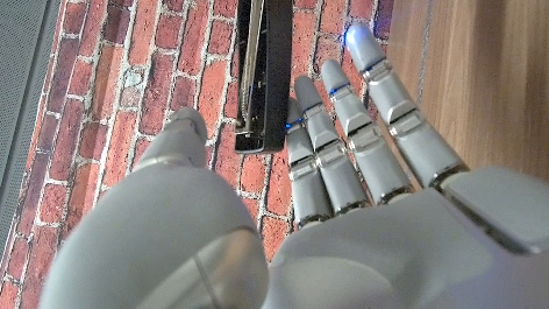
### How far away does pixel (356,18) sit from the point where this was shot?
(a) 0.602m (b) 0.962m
a

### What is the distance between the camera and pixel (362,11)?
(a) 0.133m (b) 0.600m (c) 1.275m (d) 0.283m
b

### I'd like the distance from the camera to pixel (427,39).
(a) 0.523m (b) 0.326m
b

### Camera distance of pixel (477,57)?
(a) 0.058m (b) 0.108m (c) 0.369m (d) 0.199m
d

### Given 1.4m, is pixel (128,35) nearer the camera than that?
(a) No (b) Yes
b

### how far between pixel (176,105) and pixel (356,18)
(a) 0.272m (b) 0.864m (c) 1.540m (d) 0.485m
d

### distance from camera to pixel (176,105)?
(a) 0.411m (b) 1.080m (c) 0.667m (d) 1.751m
c

